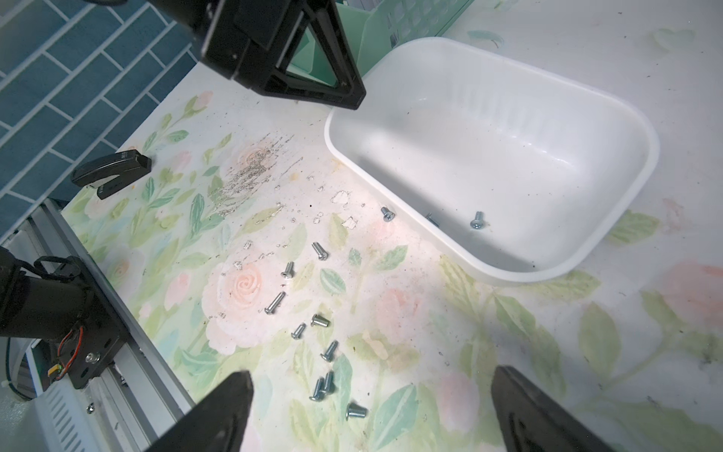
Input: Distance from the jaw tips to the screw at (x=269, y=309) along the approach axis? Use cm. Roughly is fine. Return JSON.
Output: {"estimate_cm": 14}
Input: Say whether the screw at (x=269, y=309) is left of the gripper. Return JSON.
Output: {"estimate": true}
